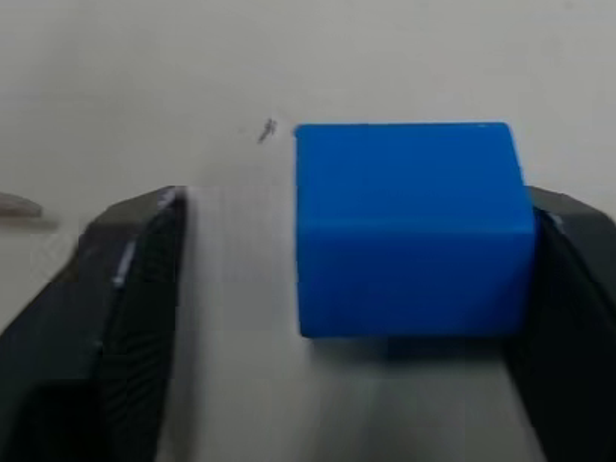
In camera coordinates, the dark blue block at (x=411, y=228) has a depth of 0.073 metres.
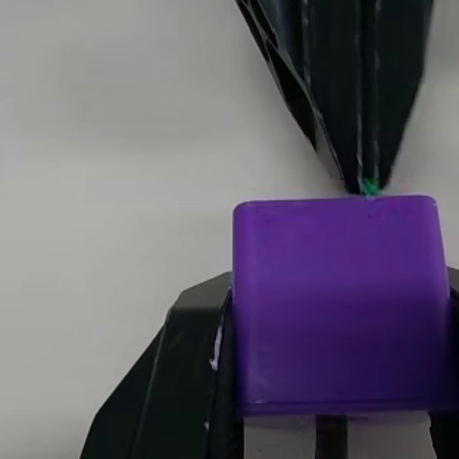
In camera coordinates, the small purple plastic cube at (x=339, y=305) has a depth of 0.076 metres.
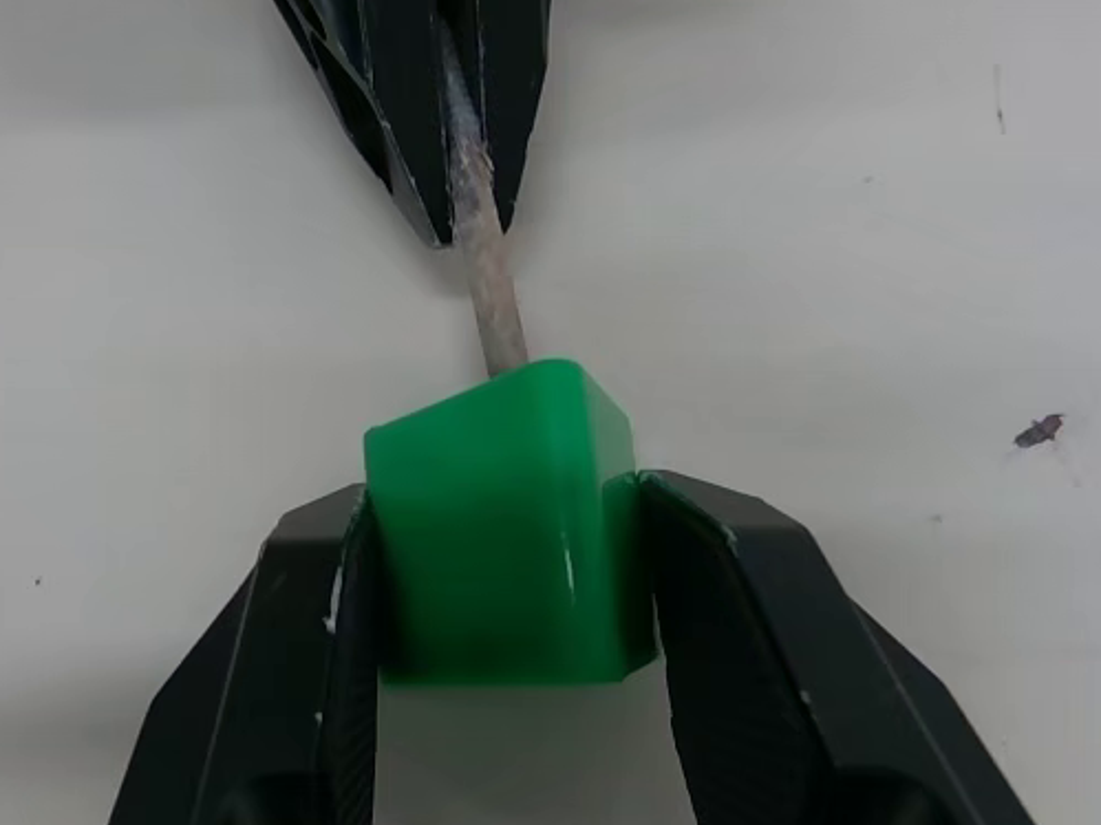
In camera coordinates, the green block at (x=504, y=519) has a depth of 0.081 metres.
